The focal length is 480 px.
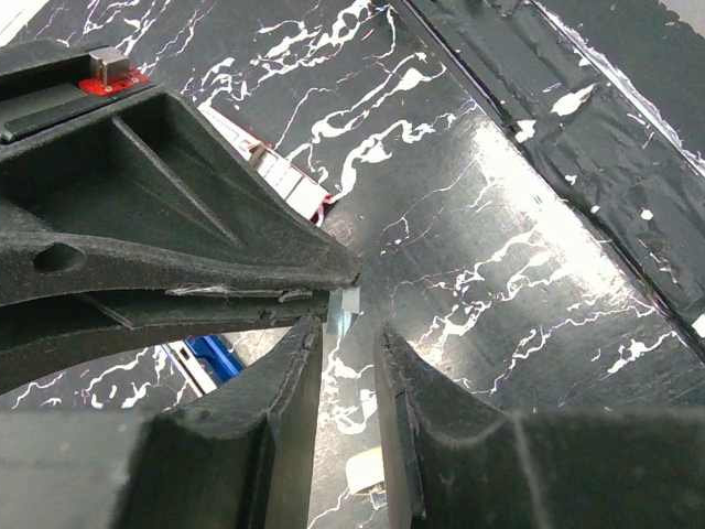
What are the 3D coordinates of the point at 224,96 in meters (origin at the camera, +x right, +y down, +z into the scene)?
(-0.111, -0.145, 0.412)

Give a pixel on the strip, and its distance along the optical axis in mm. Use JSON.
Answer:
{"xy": [342, 312], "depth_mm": 148}

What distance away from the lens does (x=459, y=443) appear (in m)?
0.04

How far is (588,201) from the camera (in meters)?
0.31

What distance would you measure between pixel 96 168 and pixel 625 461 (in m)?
0.14

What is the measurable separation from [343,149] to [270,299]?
0.807 ft

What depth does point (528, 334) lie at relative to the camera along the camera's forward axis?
308 millimetres

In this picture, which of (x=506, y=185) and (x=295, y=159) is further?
(x=295, y=159)

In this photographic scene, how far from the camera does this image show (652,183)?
29.9 centimetres

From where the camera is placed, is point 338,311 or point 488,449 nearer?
point 488,449

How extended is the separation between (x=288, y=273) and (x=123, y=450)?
10.4 cm

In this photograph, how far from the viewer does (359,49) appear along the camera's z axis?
37.7 cm

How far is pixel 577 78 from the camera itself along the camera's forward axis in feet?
1.06

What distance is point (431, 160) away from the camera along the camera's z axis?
0.35m

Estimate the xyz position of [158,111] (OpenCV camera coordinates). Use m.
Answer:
(-0.057, -0.045, 0.141)

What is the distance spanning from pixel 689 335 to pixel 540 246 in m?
0.10

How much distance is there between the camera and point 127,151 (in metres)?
0.13

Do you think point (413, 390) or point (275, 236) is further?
point (275, 236)
